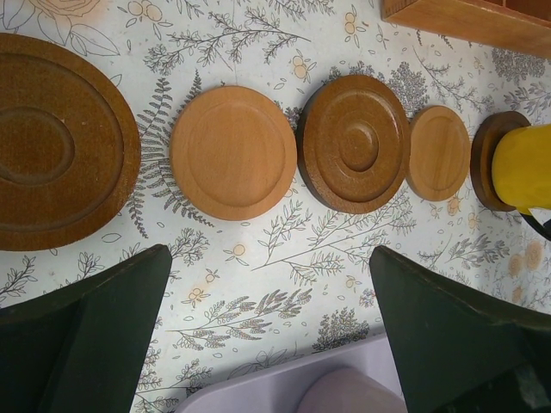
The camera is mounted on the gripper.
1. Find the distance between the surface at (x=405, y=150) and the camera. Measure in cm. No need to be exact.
29
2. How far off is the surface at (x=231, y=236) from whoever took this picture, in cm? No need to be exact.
24
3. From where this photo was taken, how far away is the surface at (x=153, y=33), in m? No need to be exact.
0.20
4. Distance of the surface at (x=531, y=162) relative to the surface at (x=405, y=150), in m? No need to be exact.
0.13
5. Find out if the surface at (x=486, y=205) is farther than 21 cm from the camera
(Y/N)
Y
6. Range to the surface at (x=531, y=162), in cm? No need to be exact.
31
